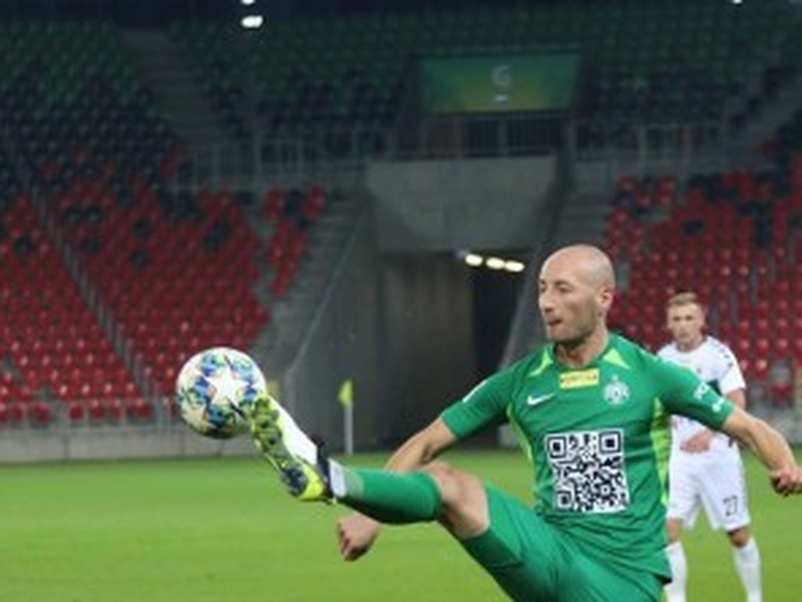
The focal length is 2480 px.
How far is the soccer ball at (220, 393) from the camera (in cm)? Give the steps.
Edge pixels: (220, 347), (220, 439)
Real span ≈ 26.4 cm
Apparent span = 439 − 347 = 92 px
Distance from the camera = focal length × real span ÷ apparent span = 2480 × 26.4 ÷ 92 = 711.7 cm
